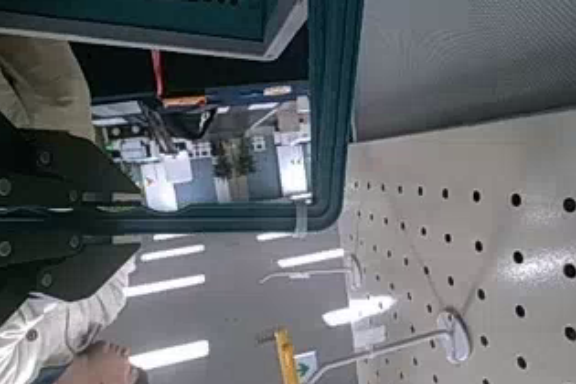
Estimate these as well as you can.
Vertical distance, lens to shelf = 17.3 centimeters
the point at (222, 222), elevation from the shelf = 16.9 centimeters
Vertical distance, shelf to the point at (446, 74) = 0.0 centimeters
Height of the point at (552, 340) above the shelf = 2.8 centimeters
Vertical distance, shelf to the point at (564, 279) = 2.8 centimeters
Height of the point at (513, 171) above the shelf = 2.8 centimeters
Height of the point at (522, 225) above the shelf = 2.8 centimeters
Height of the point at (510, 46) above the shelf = 0.0 centimeters
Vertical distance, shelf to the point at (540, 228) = 2.8 centimeters
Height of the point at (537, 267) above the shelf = 2.8 centimeters
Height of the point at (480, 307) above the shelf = 2.8 centimeters
